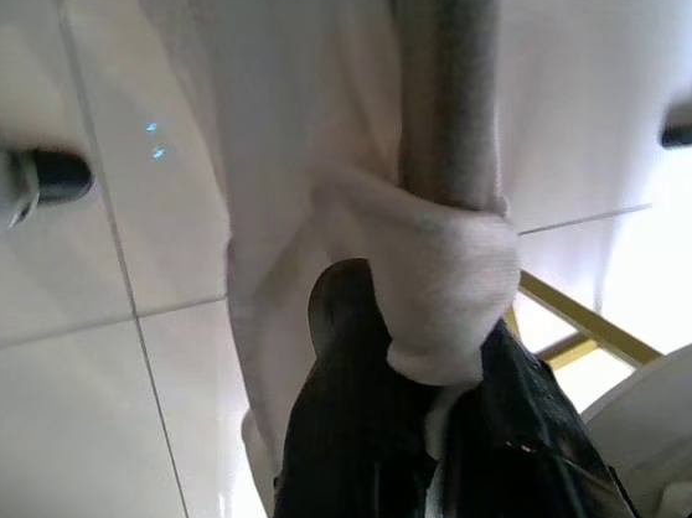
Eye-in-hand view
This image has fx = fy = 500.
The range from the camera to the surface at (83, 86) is 23.8 in.
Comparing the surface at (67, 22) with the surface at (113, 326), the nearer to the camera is the surface at (67, 22).
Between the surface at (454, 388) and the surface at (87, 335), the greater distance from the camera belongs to the surface at (87, 335).
